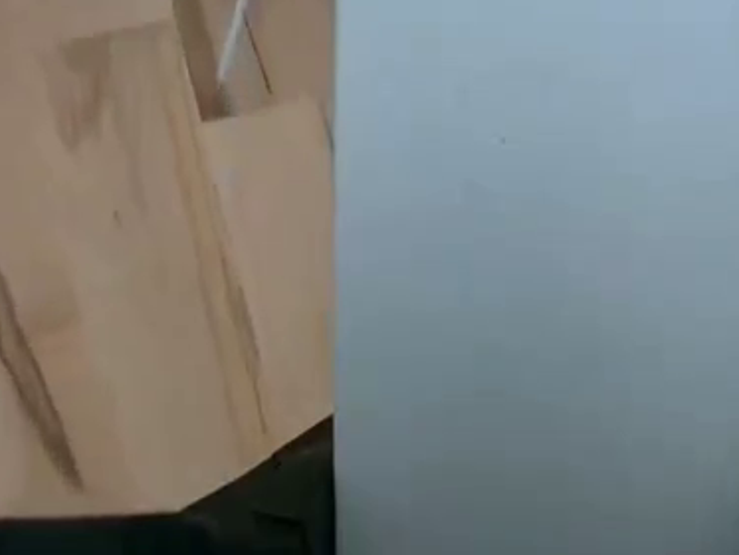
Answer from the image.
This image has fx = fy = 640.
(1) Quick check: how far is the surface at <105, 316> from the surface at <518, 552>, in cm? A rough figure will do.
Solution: ~15 cm.
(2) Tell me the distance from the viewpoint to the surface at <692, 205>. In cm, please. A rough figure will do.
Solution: ~7 cm.
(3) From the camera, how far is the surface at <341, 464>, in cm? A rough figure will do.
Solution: ~7 cm.
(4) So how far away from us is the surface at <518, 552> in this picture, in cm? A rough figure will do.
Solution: ~7 cm.
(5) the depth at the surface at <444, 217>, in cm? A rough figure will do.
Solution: ~7 cm.
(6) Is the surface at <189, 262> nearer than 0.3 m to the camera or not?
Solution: Yes.
